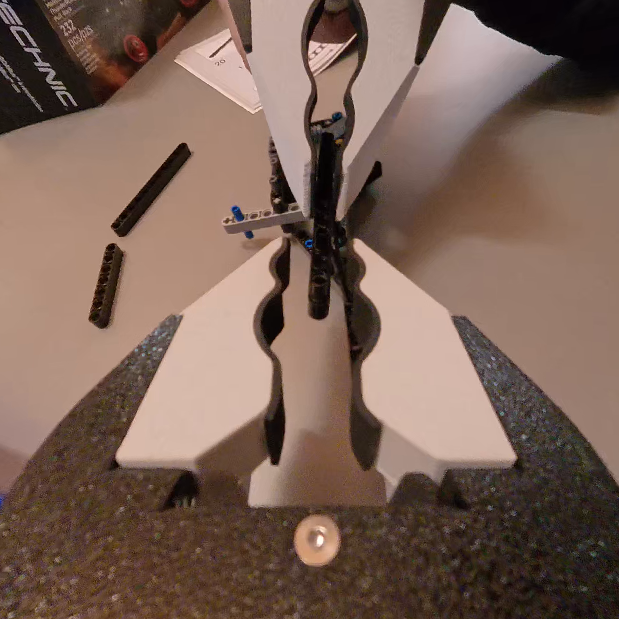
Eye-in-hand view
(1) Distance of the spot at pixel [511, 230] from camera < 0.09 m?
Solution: no
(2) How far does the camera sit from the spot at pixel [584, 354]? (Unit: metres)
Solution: ~0.181 m
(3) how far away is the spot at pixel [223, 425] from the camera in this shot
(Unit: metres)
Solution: ~0.071 m
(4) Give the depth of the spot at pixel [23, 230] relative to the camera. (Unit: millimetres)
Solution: ~259 mm
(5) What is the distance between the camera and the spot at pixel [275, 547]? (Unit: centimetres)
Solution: ~5.2 cm
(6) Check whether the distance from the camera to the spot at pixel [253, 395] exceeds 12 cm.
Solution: no
